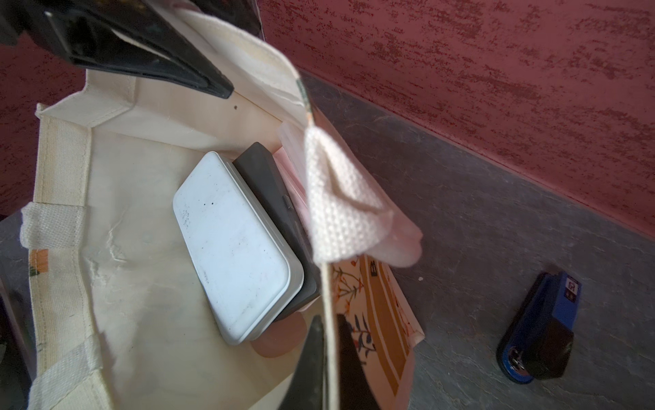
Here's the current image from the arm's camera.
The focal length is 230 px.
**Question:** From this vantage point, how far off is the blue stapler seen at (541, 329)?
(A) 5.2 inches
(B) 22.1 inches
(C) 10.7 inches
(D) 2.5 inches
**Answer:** (C) 10.7 inches

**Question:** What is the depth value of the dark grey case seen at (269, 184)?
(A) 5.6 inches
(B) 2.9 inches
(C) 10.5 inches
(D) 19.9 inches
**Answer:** (C) 10.5 inches

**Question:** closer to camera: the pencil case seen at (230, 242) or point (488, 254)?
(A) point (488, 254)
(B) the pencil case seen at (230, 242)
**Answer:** (B) the pencil case seen at (230, 242)

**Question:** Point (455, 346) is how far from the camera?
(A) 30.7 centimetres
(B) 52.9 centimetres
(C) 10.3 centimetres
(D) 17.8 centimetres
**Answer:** (A) 30.7 centimetres

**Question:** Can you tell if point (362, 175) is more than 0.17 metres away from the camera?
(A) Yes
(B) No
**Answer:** (B) No

